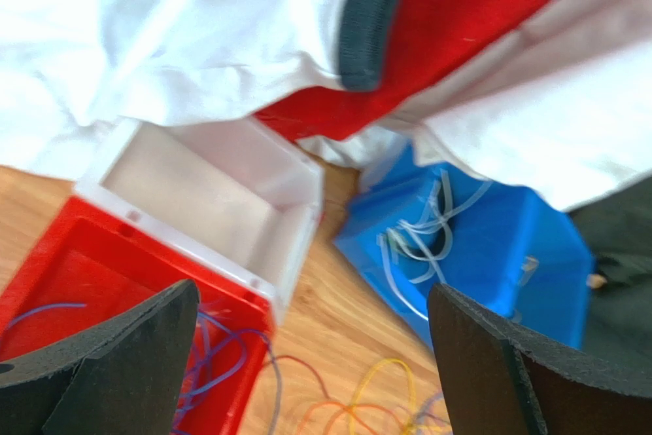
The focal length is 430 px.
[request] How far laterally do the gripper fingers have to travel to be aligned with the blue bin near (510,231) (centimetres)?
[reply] Right 21.4 centimetres
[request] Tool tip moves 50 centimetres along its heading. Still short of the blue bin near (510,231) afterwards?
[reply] No
